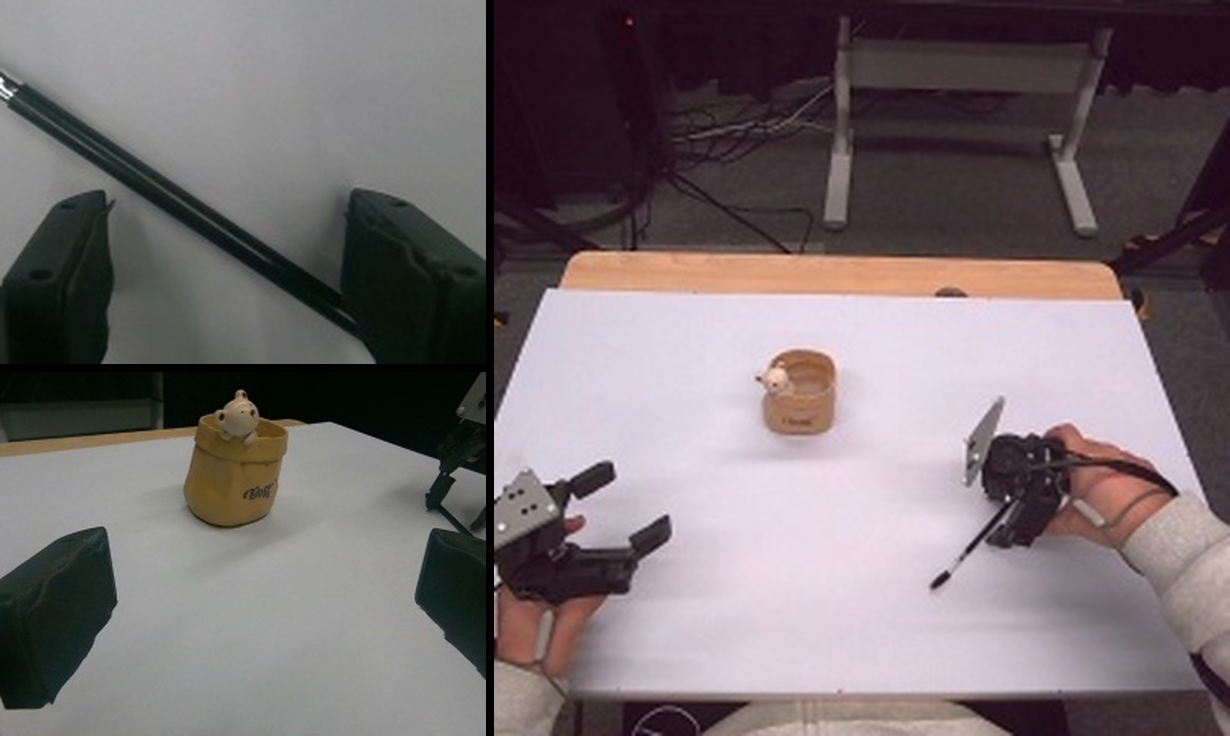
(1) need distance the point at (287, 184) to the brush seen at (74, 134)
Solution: around 4.4 centimetres
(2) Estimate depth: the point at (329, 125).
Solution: around 10.7 centimetres
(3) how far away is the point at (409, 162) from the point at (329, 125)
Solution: around 1.8 centimetres
